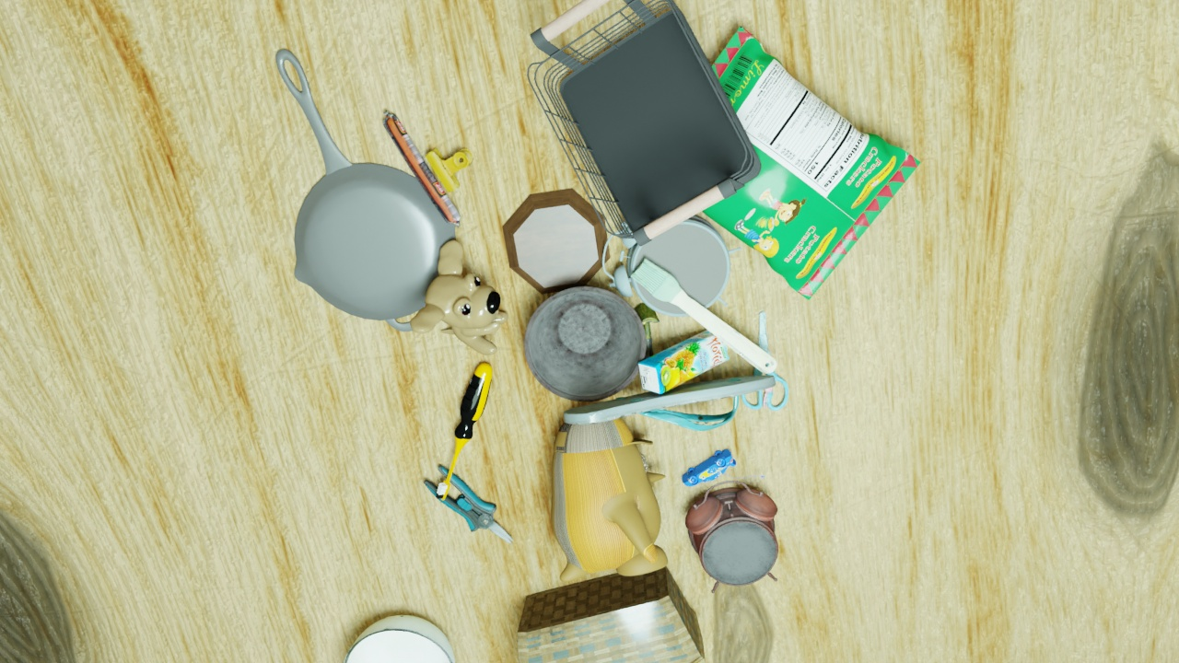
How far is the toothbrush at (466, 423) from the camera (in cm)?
109.0
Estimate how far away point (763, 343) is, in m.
1.07
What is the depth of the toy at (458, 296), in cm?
100.9
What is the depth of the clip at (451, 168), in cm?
98.1
